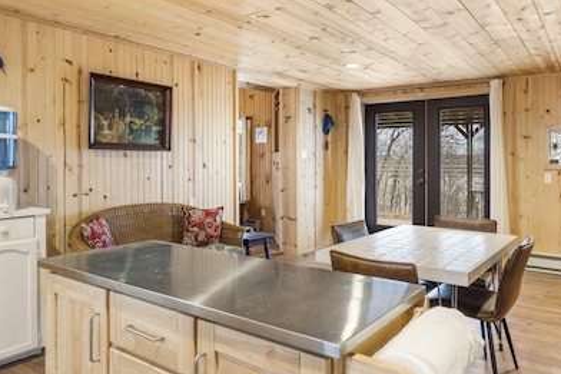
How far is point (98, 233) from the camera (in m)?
3.28
